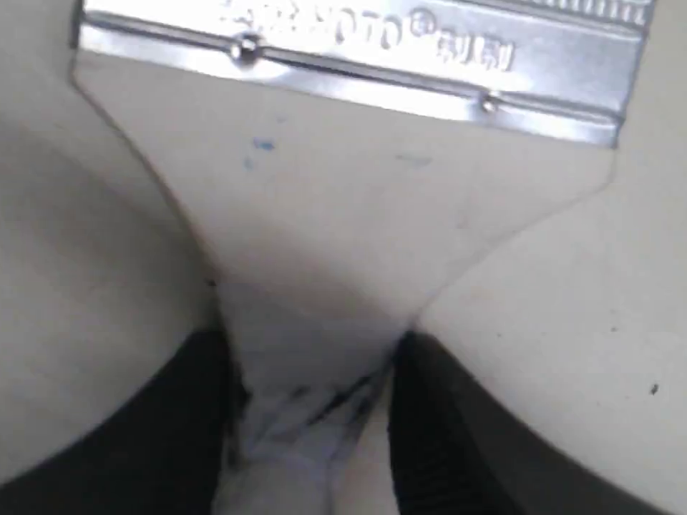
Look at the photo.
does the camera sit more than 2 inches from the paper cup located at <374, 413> not in the image
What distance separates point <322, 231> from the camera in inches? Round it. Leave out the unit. 4
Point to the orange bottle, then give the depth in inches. not found
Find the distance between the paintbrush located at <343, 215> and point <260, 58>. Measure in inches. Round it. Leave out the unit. 1
